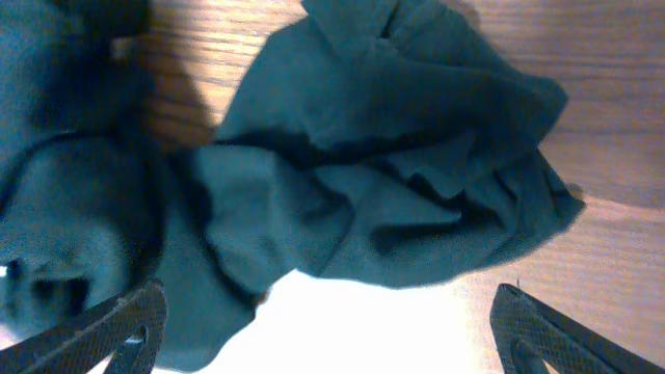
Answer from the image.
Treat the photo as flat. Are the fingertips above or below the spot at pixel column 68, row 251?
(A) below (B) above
A
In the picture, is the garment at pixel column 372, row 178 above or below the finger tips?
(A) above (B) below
A
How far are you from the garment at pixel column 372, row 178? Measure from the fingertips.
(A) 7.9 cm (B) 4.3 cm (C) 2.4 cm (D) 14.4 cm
A
